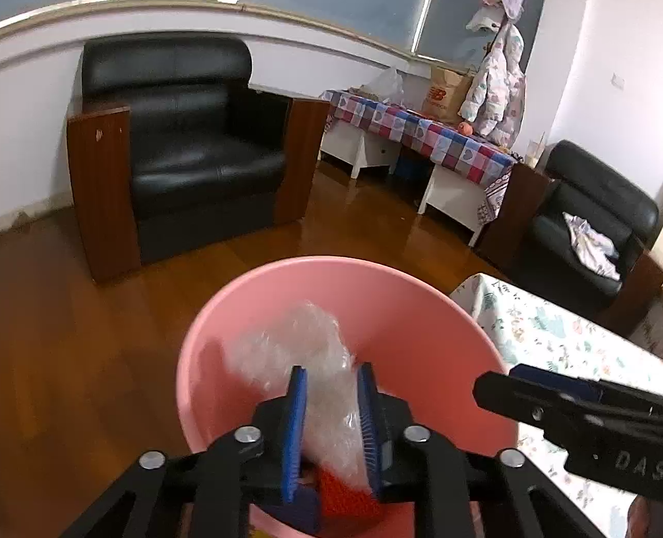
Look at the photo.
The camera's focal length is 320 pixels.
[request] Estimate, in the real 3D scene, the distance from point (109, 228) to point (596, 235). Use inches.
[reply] 82.6 inches
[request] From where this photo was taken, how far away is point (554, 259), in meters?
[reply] 1.205 meters
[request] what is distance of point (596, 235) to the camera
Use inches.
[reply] 48.4 inches
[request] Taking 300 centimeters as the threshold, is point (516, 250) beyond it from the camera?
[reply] no
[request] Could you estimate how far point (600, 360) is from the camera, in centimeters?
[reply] 29.9 centimeters
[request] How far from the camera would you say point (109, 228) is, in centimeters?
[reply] 79.4 centimeters
